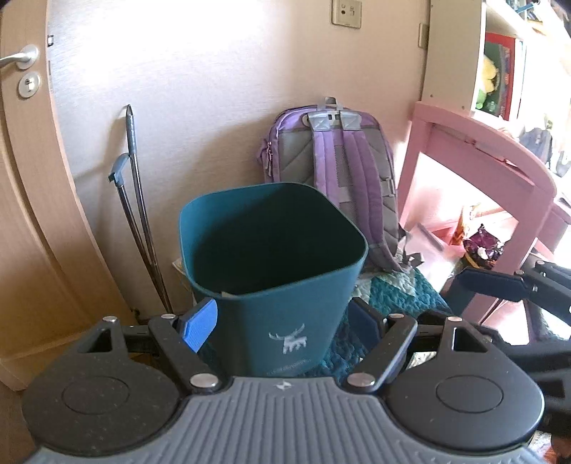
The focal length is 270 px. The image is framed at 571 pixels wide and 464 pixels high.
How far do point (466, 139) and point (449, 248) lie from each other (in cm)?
52.7

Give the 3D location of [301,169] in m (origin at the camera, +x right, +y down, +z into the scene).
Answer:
(0.042, -0.150, 0.583)

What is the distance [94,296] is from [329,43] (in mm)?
926

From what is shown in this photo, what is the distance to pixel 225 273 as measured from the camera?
1.672 feet

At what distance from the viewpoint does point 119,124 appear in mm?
497

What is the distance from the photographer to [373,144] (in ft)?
1.991

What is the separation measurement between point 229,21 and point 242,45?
6.9cm

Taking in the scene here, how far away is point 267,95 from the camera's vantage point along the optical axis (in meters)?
0.576

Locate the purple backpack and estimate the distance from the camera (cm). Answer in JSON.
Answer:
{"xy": [335, 171], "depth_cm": 58.4}

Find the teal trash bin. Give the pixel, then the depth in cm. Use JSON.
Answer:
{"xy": [271, 271], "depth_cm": 54.9}

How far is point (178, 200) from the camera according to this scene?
66.5 centimetres

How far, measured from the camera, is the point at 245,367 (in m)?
0.359

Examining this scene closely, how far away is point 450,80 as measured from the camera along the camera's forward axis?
0.537 meters

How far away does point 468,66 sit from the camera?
0.460 m

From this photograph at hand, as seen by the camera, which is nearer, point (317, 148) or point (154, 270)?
point (317, 148)

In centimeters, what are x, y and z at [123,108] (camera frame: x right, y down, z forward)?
(-36.4, -29.4, 47.8)

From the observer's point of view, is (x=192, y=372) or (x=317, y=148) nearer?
(x=192, y=372)

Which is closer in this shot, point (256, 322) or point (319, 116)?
point (256, 322)

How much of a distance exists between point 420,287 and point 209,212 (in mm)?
561
